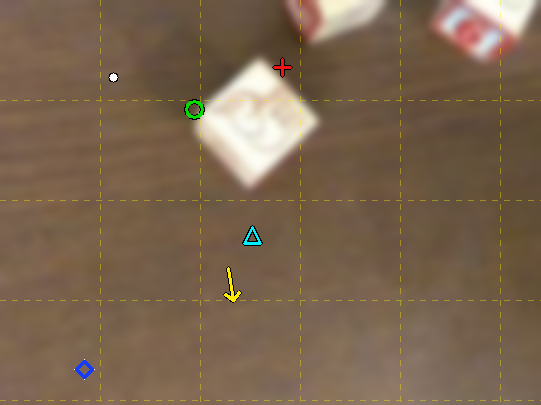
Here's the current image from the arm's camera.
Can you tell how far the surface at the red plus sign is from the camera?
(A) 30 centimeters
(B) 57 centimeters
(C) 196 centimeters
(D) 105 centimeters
A
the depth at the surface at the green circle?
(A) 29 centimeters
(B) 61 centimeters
A
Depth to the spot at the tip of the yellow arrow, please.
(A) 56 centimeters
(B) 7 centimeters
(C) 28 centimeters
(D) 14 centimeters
C
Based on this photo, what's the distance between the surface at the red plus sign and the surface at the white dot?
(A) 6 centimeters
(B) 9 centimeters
A
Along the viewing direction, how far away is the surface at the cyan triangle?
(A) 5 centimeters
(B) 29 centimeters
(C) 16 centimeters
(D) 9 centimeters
B
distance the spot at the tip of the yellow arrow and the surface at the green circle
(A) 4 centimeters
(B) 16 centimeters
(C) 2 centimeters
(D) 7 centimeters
D
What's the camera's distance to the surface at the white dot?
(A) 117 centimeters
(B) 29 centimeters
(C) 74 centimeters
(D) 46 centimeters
B
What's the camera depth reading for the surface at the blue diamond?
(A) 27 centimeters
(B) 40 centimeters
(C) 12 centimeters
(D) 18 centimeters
A
